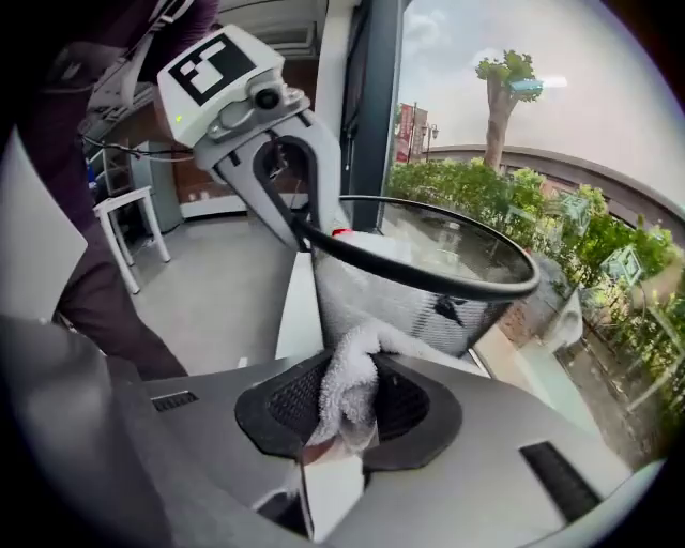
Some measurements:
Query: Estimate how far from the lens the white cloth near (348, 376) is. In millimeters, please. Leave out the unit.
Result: 77
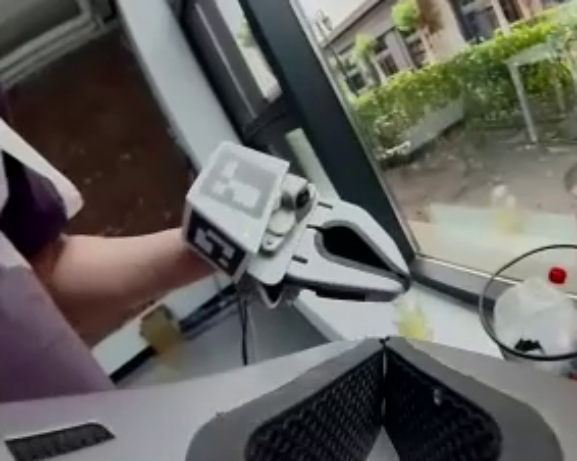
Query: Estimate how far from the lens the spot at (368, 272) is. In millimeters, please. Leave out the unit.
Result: 246
